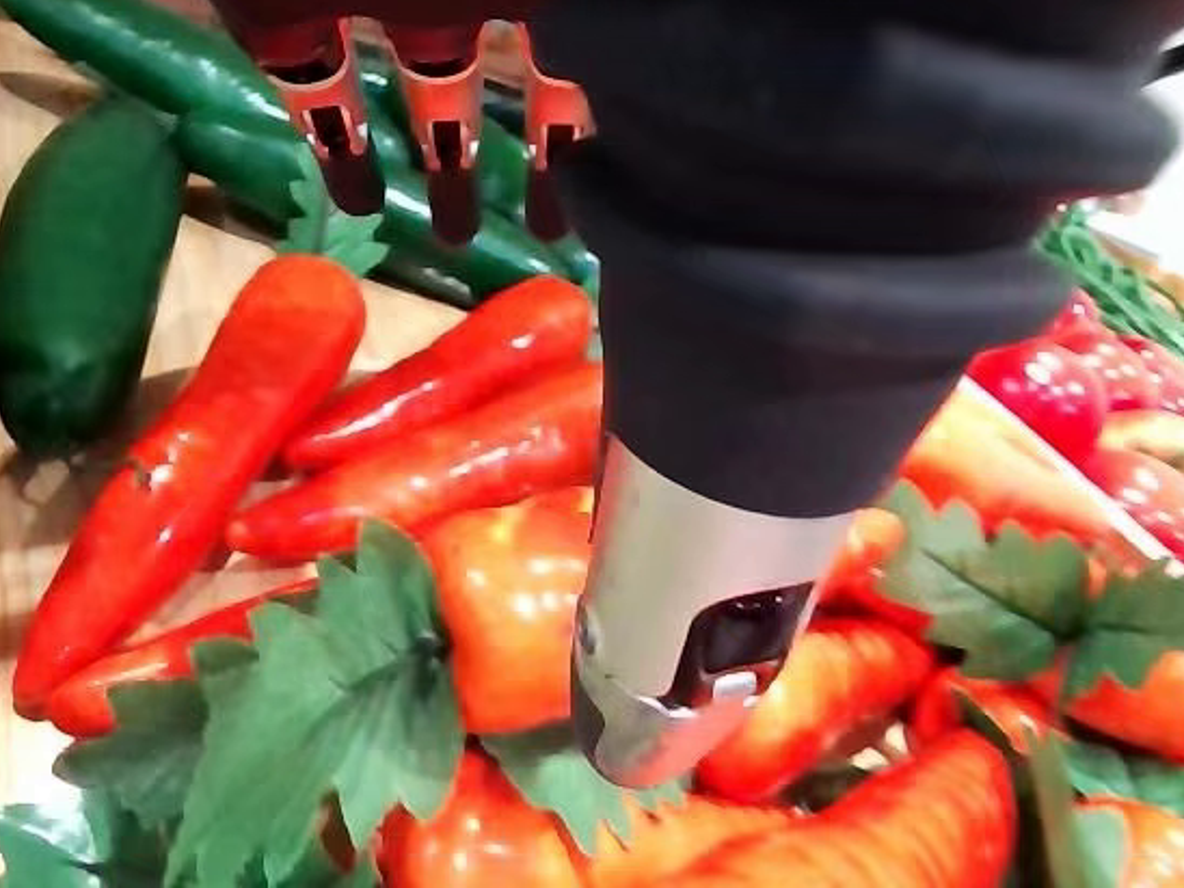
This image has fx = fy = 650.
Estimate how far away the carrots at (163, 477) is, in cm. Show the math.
Actual size ~ 3.1 cm
Edge pixels: (128, 453), (227, 522)
Apparent size = sqrt((227 - 128)**2 + (522 - 453)**2) = 121 px
Depth = focal length * actual size / apparent size = 650 * 3.1 / 121 = 16.7 cm
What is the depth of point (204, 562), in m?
0.177
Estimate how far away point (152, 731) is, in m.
0.119
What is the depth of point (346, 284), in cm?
22.6
